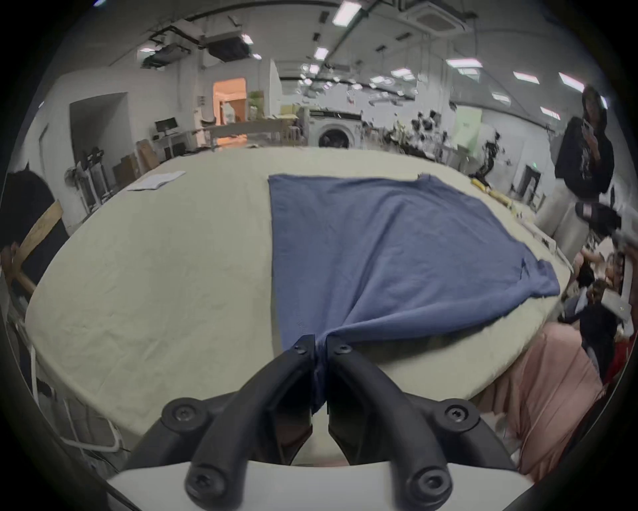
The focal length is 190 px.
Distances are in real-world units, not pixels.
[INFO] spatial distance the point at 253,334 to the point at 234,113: 1.950 meters.
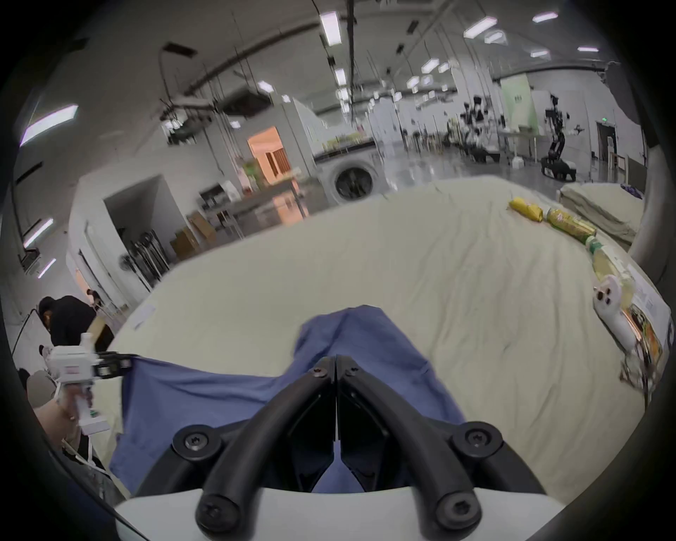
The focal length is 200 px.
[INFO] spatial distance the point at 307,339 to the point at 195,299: 0.519 meters.
